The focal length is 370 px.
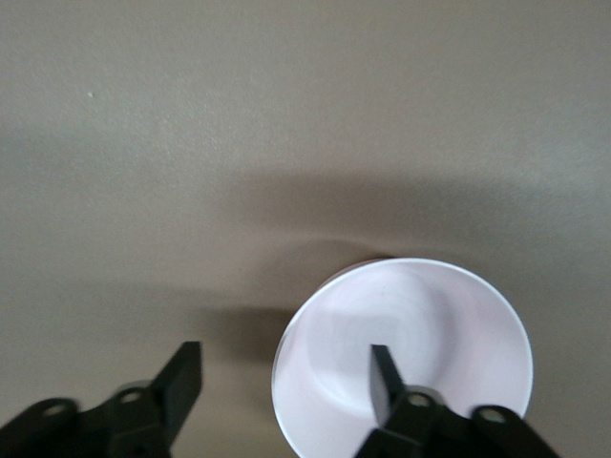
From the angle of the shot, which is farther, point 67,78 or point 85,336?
point 85,336

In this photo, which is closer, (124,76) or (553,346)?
(124,76)

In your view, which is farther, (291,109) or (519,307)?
(519,307)

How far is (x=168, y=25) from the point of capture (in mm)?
182

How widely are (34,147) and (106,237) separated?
5.8 cm

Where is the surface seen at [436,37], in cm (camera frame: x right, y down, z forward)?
(6.5, -10.0, 18.7)

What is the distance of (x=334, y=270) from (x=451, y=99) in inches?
4.33

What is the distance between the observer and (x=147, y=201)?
0.198 metres

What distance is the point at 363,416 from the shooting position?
0.221 metres

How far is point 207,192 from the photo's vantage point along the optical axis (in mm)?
198

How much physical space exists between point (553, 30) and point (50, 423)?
26.4cm

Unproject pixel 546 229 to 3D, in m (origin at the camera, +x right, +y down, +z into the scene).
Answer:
(0.134, -0.002, 0.207)

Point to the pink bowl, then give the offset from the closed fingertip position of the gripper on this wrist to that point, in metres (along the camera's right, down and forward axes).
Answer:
(420, 334), offset (0.075, -0.004, 0.049)

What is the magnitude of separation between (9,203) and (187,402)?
15.0 centimetres

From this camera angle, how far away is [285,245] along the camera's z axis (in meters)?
0.204

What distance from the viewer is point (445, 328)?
0.695ft

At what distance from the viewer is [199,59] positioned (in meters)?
0.186

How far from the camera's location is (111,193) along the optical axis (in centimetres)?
19.6
